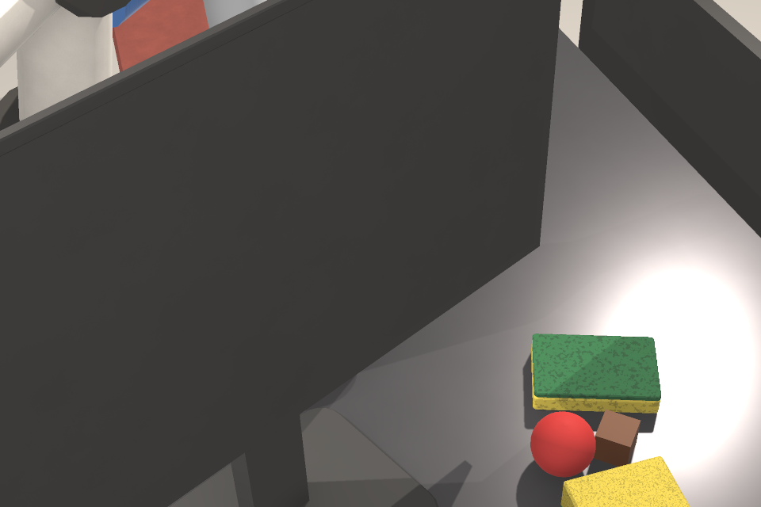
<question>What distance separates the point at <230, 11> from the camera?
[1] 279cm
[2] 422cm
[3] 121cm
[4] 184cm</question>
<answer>3</answer>
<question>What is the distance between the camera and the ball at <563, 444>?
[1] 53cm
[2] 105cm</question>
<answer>2</answer>
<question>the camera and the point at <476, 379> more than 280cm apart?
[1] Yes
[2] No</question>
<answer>2</answer>
